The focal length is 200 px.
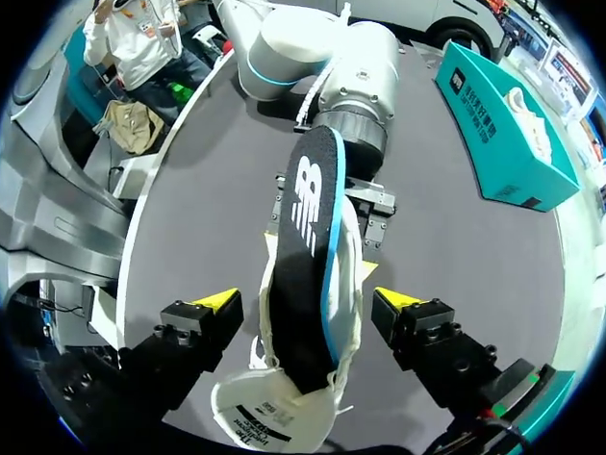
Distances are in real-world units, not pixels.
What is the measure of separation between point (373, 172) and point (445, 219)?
0.548 feet

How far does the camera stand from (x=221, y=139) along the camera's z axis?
333 millimetres

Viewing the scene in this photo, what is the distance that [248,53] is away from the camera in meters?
0.21

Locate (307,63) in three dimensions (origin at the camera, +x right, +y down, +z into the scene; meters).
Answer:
(0.004, -0.206, 0.195)

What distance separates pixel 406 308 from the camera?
0.259ft

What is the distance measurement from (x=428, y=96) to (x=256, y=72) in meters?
0.38

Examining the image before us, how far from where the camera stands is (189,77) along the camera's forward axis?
699 mm

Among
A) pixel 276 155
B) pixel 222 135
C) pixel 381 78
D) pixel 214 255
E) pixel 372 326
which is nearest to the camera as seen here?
pixel 381 78

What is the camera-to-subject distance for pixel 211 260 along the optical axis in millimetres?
263

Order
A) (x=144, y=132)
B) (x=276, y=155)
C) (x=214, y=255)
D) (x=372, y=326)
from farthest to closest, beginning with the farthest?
1. (x=144, y=132)
2. (x=276, y=155)
3. (x=214, y=255)
4. (x=372, y=326)

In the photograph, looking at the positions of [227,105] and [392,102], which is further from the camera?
[227,105]

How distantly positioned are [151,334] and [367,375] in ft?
1.09

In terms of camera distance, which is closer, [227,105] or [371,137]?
[371,137]

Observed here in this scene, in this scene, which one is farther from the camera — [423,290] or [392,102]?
[423,290]

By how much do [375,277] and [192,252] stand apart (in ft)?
0.84

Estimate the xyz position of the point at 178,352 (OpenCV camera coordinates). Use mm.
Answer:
(-46, 47, 55)

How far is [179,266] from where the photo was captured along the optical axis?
26.5cm

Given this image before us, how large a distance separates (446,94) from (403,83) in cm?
11.4

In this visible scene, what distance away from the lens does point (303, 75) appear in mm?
232

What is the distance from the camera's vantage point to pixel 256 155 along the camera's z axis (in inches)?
12.19

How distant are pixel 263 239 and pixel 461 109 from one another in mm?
463

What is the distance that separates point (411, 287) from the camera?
226 millimetres

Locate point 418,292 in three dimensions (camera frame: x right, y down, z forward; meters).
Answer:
(0.148, 0.086, 0.222)
